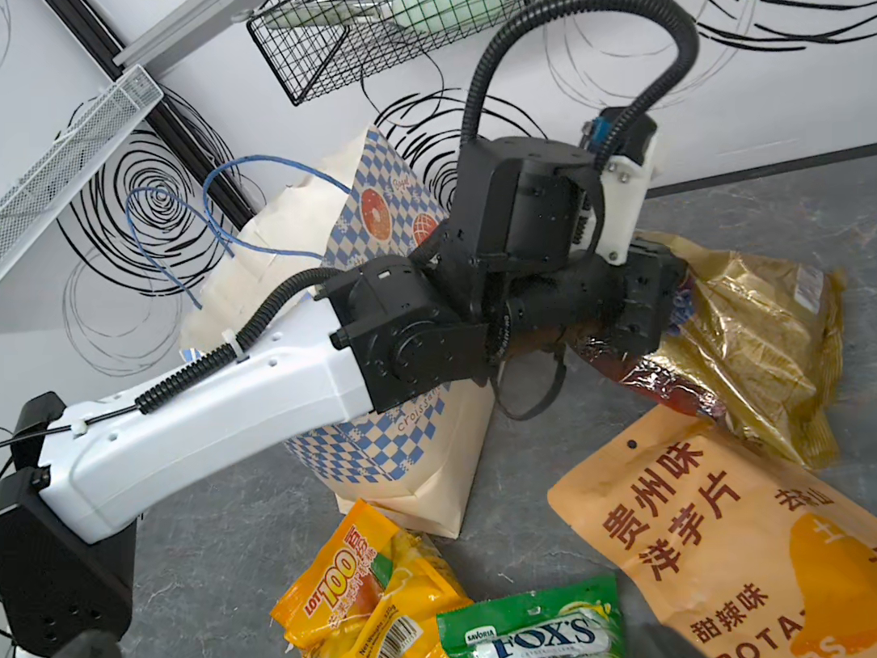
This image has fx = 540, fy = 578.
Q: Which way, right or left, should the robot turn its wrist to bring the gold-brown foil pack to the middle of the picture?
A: Right
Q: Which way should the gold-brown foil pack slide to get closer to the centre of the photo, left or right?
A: Left
